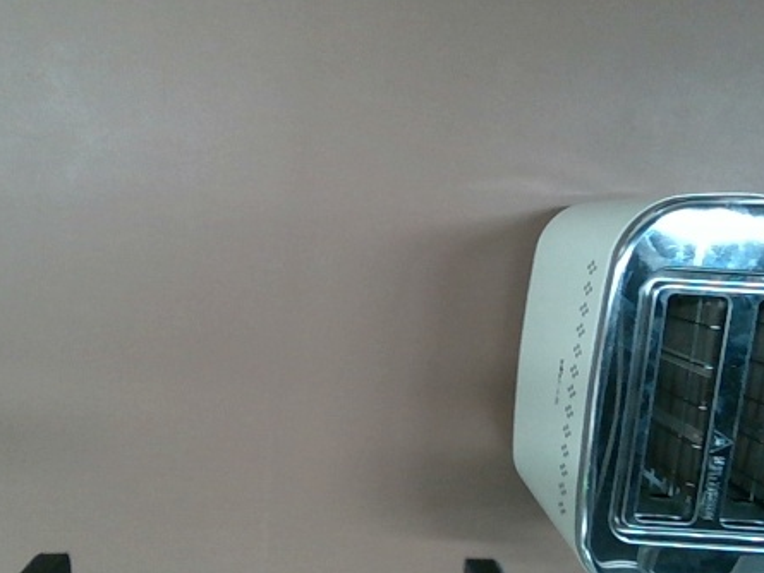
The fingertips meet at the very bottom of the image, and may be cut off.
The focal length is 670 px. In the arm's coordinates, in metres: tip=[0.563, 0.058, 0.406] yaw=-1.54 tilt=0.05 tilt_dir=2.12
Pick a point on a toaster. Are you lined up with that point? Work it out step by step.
Toaster: pixel (687, 386)
Spot straight below the gripper: (319, 333)
Error right in the picture ≈ 0.232 m
Error up in the picture ≈ -0.012 m
Picture right, in the arm's axes = (cos(yaw), sin(yaw)) = (cos(-1.54), sin(-1.54)) = (0.031, -1.000)
Picture up, in the arm's axes = (-sin(yaw), cos(yaw)) = (1.000, 0.031)
Move = error right × picture right + error up × picture up = 0.232 × (0.031, -1.000) + (-0.012) × (1.000, 0.031) = (-0.005, -0.232) m
New position = tip + move = (0.563, 0.058) + (-0.005, -0.232) = (0.558, -0.174) m
Length of the move = √((-0.005)² + (-0.232)²) = 0.232 m
Lined up (within 0.02 m)? 0.232 ≥ 0.02, so no
